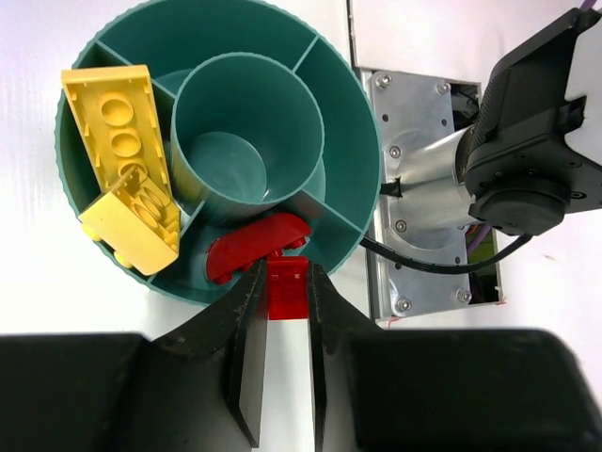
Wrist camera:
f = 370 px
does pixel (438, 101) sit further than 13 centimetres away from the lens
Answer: Yes
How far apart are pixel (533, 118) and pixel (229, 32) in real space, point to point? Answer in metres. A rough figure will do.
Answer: 0.15 metres
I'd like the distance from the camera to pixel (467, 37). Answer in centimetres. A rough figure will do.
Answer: 35 centimetres
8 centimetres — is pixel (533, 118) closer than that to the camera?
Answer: No
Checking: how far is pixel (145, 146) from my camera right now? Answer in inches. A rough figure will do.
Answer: 7 inches
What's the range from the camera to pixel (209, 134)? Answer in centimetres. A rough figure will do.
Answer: 23 centimetres
